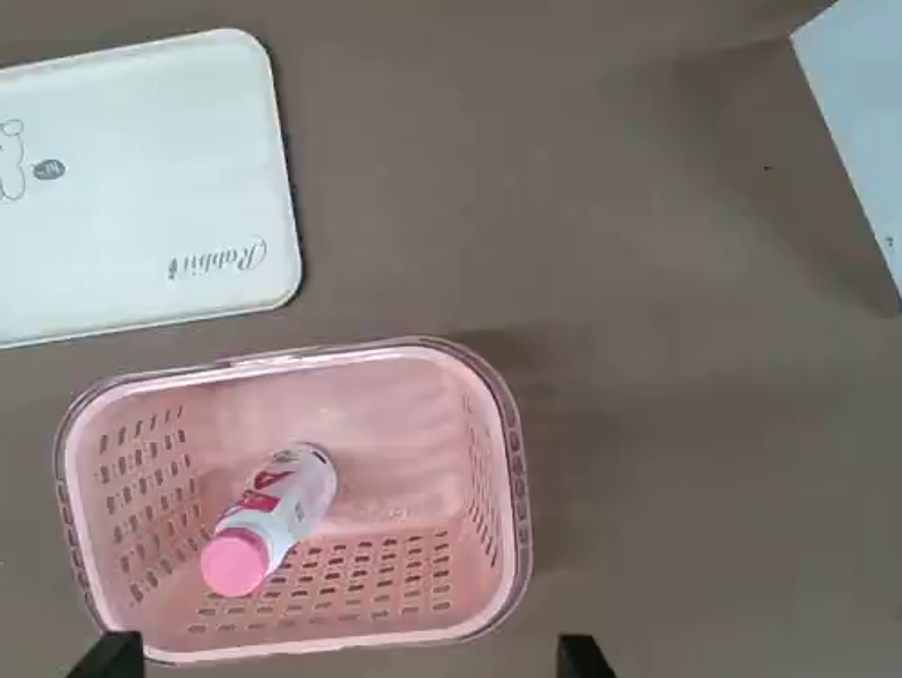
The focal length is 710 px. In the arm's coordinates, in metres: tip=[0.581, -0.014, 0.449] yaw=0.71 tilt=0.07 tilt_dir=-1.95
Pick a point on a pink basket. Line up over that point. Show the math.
Pink basket: at (415, 559)
Going straight down, the gripper lands at: (425, 391)
Offset right in the image ≈ -0.005 m
Offset up in the image ≈ -0.127 m
Image right, in the arm's axes = (cos(yaw), sin(yaw)) = (cos(0.71), sin(0.71)) = (0.758, 0.652)
Image up, in the arm's axes = (-sin(yaw), cos(yaw)) = (-0.652, 0.758)
Move = offset right × image right + offset up × image up = -0.005 × (0.758, 0.652) + (-0.127) × (-0.652, 0.758) = (0.079, -0.100) m
Goal = tip + move = (0.581, -0.014) + (0.079, -0.100) = (0.660, -0.114) m
Distance to move = √(0.079² + (-0.100)²) = 0.127 m
Lined up before the move (within 0.02 m)? 0.127 ≥ 0.02, so no
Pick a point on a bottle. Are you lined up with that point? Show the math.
Bottle: at (287, 495)
Going straight down, the gripper lands at: (425, 391)
Offset right in the image ≈ -0.091 m
Offset up in the image ≈ -0.056 m
Image right, in the arm's axes = (cos(yaw), sin(yaw)) = (cos(0.71), sin(0.71)) = (0.758, 0.652)
Image up, in the arm's axes = (-sin(yaw), cos(yaw)) = (-0.652, 0.758)
Move = offset right × image right + offset up × image up = -0.091 × (0.758, 0.652) + (-0.056) × (-0.652, 0.758) = (-0.032, -0.102) m
Goal = tip + move = (0.581, -0.014) + (-0.032, -0.102) = (0.549, -0.116) m
Distance to move = √((-0.032)² + (-0.102)²) = 0.107 m
Lined up (within 0.02 m)? 0.107 ≥ 0.02, so no
